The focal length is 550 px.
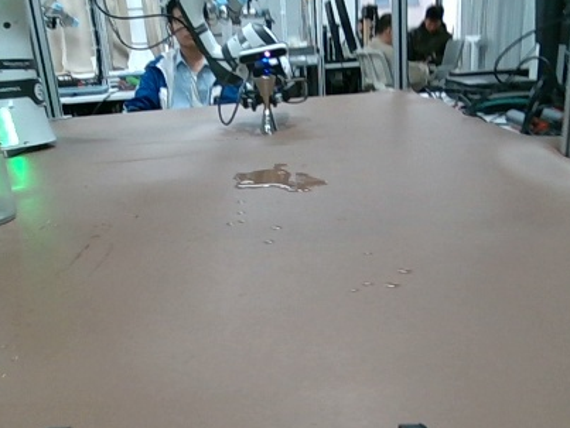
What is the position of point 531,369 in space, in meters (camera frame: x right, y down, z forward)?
(0.141, 0.089, 0.312)

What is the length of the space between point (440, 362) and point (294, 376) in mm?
87

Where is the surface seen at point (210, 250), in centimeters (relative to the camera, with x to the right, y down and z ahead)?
(-7.3, 3.6, 52.9)

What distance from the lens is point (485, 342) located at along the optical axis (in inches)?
13.45

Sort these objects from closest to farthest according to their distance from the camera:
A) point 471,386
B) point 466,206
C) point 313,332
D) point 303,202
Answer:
point 471,386, point 313,332, point 466,206, point 303,202

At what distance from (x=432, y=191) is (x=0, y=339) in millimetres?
496

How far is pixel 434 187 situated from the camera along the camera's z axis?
2.257ft

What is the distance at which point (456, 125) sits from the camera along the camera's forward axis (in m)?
1.112

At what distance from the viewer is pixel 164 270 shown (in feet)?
1.605

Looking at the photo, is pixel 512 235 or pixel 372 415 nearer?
pixel 372 415

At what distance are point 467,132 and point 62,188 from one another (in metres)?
0.718

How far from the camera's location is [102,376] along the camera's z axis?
1.089ft

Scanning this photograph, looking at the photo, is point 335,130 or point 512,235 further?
point 335,130

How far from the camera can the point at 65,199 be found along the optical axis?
75.7cm

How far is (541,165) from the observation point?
29.20 inches

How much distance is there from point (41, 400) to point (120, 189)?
0.508 metres

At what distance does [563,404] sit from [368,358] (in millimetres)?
108

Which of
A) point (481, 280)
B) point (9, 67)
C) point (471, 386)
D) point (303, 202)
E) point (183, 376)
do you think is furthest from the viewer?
point (9, 67)

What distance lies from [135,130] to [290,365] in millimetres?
1186

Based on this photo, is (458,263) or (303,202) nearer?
(458,263)

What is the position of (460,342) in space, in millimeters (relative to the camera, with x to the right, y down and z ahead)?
(110, 81, 343)

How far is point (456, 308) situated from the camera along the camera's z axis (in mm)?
387

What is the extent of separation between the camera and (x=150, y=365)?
343mm
